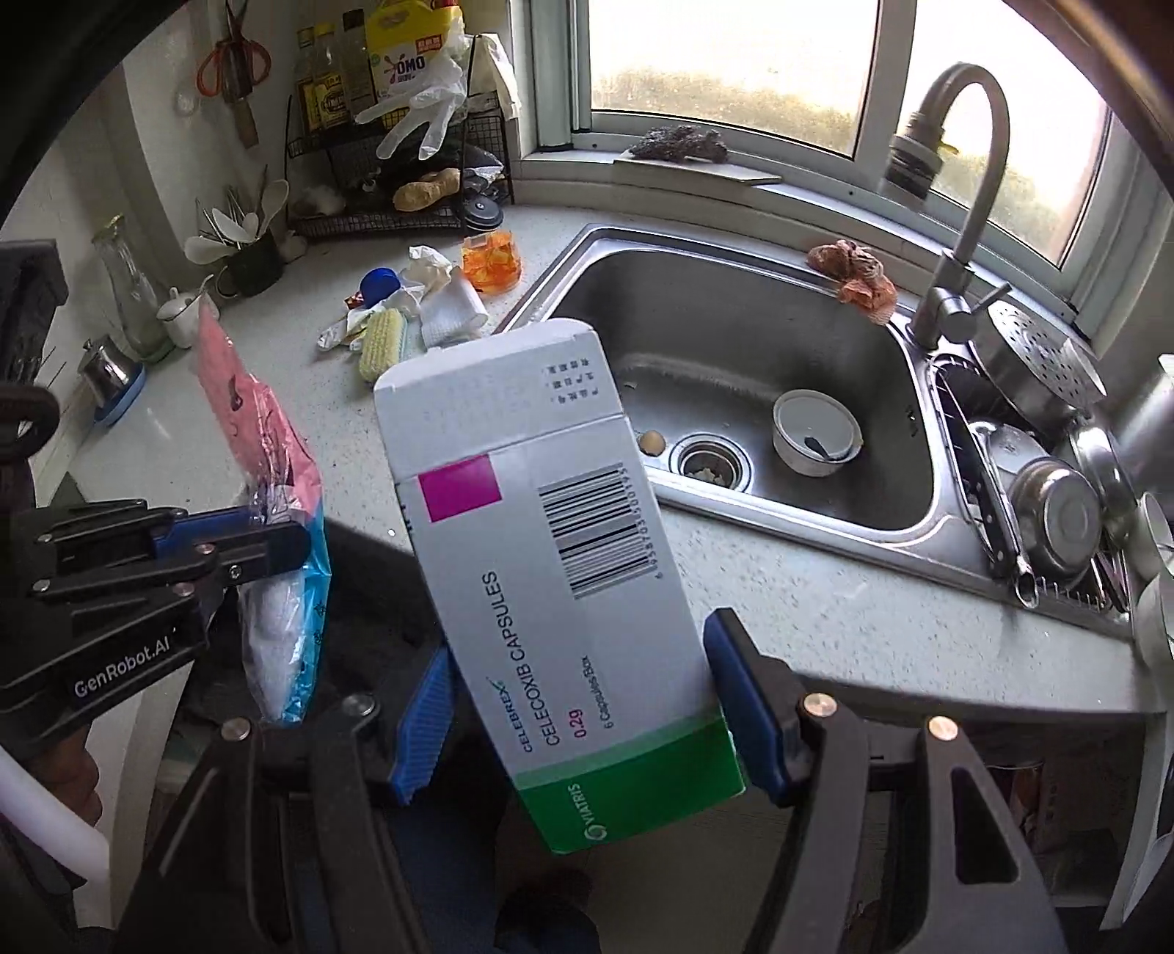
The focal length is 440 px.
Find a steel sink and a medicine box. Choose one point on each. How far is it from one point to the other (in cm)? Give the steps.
Steel sink: pixel (734, 323), depth ≈ 53.7 cm
Medicine box: pixel (544, 558), depth ≈ 8.9 cm
Gap in the image plane ≈ 31.4 cm
Depth gap = 53.7 - 8.9 = 44.8 cm
Straight-line distance = sqrt(gap in the image plane^2 + depth gap^2) = sqrt(31.4^2 + 44.8^2) = 54.7 cm
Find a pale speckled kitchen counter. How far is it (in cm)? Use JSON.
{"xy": [844, 588], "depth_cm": 24.5}
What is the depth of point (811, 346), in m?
0.513
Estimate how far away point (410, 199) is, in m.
0.433
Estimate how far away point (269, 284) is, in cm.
49.3
